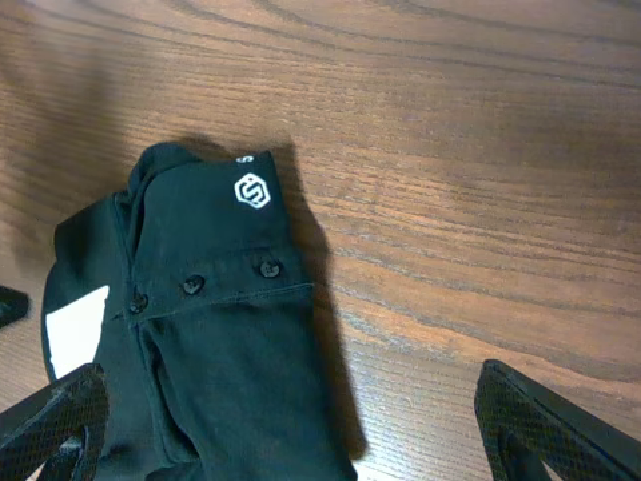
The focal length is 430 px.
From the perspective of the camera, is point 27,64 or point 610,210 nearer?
point 610,210

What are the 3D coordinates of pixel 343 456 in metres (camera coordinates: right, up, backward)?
(0.014, -0.128, -0.259)

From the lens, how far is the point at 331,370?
0.291m

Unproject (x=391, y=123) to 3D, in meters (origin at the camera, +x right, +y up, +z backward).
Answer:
(0.049, 0.082, -0.306)

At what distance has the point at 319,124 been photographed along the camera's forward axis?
316 millimetres

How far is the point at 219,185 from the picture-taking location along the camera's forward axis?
27.1 centimetres

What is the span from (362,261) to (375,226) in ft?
0.083

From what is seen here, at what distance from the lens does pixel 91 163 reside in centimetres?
34.9

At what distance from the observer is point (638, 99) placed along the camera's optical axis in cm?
27.9

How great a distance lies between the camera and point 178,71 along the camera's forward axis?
345mm

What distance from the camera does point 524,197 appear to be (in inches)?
11.17

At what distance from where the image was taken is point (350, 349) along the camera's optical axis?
291mm

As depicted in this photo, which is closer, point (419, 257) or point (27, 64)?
point (419, 257)

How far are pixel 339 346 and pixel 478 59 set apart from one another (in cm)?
21.6

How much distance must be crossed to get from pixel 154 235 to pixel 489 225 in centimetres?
21.5

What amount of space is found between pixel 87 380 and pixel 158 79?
1.049ft

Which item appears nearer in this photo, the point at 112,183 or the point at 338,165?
the point at 338,165

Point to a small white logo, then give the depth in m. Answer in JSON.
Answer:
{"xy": [254, 191], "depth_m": 0.273}
